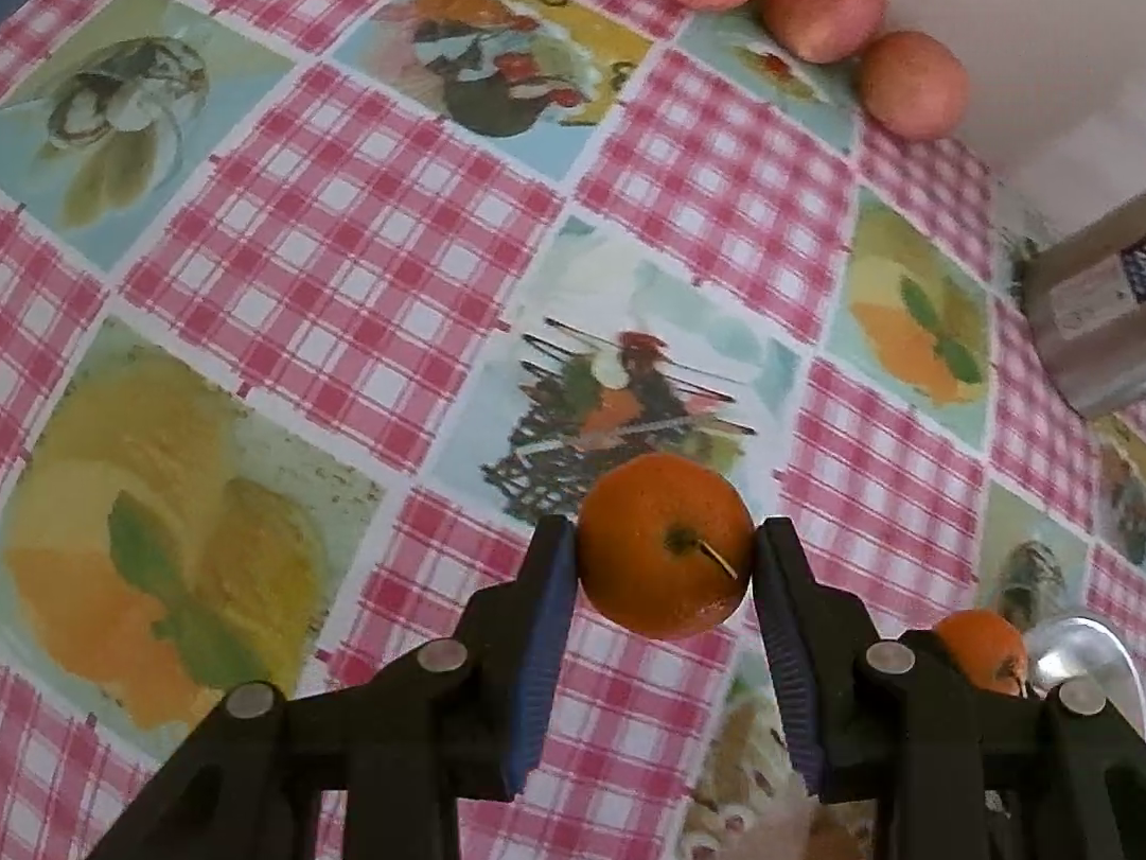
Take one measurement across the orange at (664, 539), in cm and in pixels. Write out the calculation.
Real span ≈ 3.6 cm
Endpoints: (655, 638), (673, 454)
Span in pixels = √((673 − 655)² + (638 − 454)²) = 185 px
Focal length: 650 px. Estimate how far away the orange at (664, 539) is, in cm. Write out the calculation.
Depth = focal length × real span / span in pixels = 650 × 3.6 / 185 = 12.6 cm
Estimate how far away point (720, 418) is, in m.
0.25
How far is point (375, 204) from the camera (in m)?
0.21
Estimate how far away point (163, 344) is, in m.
0.16
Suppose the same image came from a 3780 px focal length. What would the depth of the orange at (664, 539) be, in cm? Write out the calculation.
Depth = focal length × real span / span in pixels = 3780 × 3.6 / 185 = 73.6 cm
